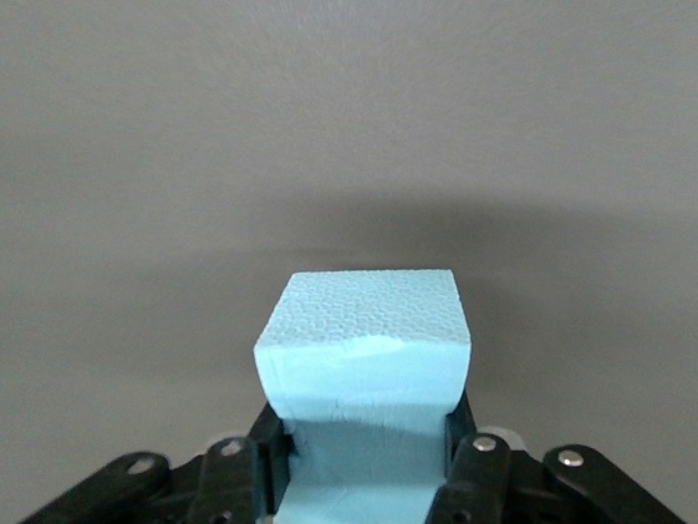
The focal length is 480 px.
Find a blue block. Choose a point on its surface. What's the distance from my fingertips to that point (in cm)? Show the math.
Where the fingertips would meet: at (371, 426), depth ≈ 16.4 cm
Blue block: at (363, 351), depth ≈ 11.5 cm
Forward = object depth - fingertip depth = 11.5 - 16.4 = -4.9 cm
Right of the fingertips ≈ 0.1 cm
Down from the fingertips ≈ -3.7 cm
Distance = √(forward² + right² + down²) = √((-4.9)² + 0.1² + (-3.7)²) = 6.1 cm
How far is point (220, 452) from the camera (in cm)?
11.6
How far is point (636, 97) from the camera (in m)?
0.212
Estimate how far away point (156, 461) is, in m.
0.112
